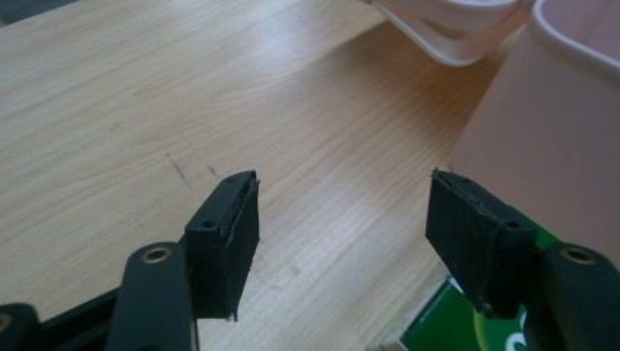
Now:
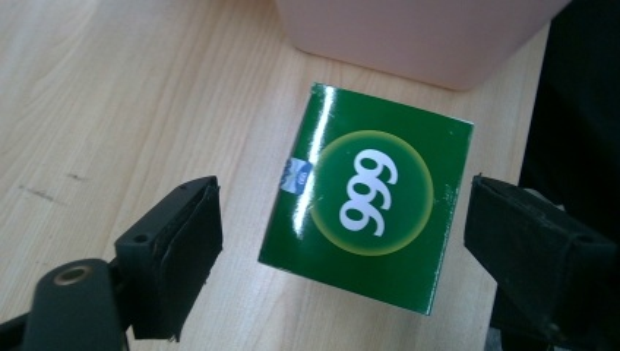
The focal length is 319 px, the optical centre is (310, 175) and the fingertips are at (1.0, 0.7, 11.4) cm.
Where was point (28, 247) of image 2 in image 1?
[138, 204]
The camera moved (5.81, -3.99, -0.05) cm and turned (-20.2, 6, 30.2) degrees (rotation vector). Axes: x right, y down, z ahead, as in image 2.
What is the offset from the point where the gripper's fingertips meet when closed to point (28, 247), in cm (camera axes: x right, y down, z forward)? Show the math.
Same point in image 1: (138, 204)
Lens distortion: small
With the camera's turn undone = (138, 204) rotated by (20.2, -6, -30.2) degrees = (108, 190)
Parallax in x = 108 − 28 = 80 px
Pixels from centre = 108 − 310 = -202 px
Depth = (focal length × move right − pixels from centre × move ahead) ÷ parallax = (319 × 5.81 − (-202) × (-0.05)) ÷ 80 = (1853.39 − 10.1) ÷ 80 = 1843.29 ÷ 80 = 23.0 cm
Right of the camera ≈ -20.6 cm
Down from the camera ≈ 5.3 cm
From the fingertips = (right, down, depth) − fingertips = (-20.6, 5.3, 23.0) − (1.0, 0.7, 11.4) = (-21.6, 4.6, 11.6) cm
Between the fingers? no
